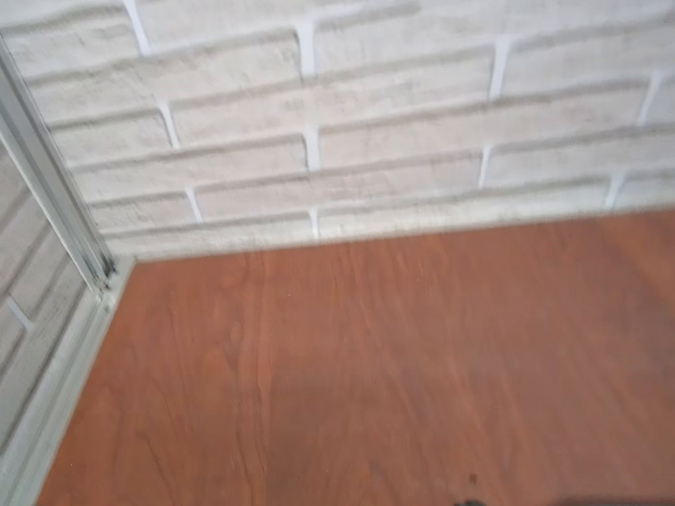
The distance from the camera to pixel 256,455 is 12.2 in.
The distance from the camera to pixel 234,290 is 17.4 in.
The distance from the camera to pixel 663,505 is 11.3 in.
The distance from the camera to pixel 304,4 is 14.7 in.
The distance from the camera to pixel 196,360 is 14.8 in.
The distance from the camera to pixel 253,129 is 17.0 in.
